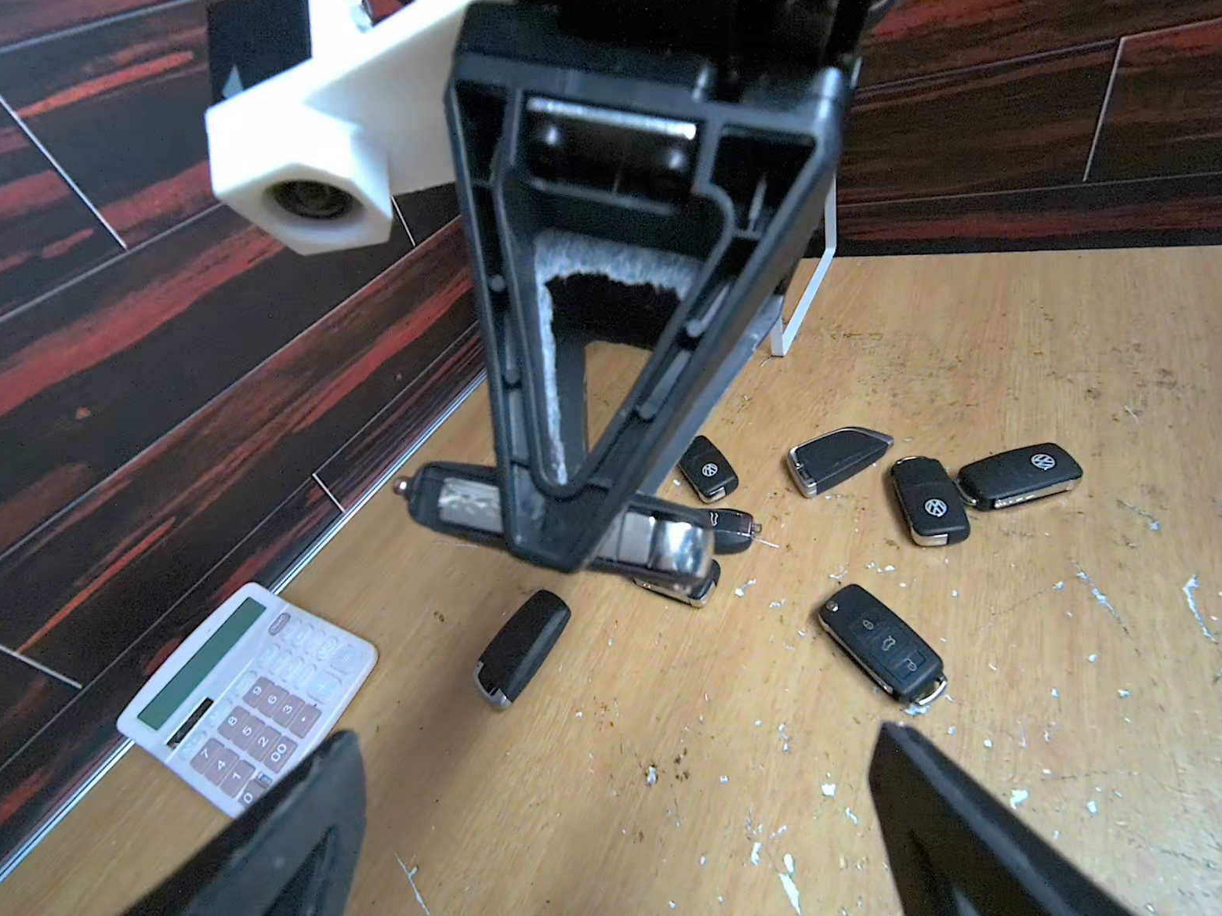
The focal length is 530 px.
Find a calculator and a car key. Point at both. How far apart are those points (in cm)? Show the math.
Calculator: at (256, 686), depth ≈ 38.3 cm
Car key: at (878, 639), depth ≈ 28.9 cm
Difference across the image ≈ 40.9 cm
Depth difference = 38.3 - 28.9 = 9.4 cm
Distance = sqrt(difference across the image^2 + depth difference^2) = sqrt(40.9^2 + 9.4^2) = 42.0 cm
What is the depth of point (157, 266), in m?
0.41
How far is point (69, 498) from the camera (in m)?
0.39
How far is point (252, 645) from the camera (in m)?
0.41
